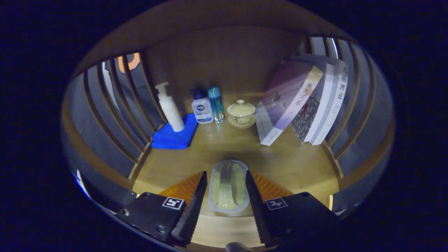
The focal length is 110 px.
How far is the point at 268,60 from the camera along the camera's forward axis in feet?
0.80

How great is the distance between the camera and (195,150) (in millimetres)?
279

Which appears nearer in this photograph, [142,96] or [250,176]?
[250,176]

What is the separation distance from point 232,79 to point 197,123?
19.3 centimetres

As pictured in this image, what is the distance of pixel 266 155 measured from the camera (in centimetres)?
23.9

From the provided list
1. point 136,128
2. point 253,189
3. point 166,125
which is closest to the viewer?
point 253,189

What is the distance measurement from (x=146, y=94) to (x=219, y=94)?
257 mm

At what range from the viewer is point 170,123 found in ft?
1.08

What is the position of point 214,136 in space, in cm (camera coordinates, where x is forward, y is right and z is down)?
(31.6, -3.5, 2.9)

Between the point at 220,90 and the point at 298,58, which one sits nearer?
the point at 298,58

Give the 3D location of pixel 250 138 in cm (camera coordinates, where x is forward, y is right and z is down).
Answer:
(29.1, 6.1, 3.3)

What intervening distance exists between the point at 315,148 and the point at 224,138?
0.26 metres

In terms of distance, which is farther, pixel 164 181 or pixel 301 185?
pixel 164 181

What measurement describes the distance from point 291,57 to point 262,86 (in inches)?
5.56

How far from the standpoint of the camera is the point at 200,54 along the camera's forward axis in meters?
0.24

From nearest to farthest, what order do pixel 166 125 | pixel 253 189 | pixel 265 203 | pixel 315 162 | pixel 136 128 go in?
pixel 265 203 < pixel 253 189 < pixel 315 162 < pixel 136 128 < pixel 166 125

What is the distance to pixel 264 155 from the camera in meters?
0.24

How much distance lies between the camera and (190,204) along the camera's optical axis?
0.221 feet

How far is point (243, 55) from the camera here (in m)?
0.24

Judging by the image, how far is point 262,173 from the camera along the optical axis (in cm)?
20.3

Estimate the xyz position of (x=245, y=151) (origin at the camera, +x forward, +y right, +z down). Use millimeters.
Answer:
(259, 44, 64)

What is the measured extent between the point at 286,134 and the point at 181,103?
354mm

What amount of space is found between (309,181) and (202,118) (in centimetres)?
35.7
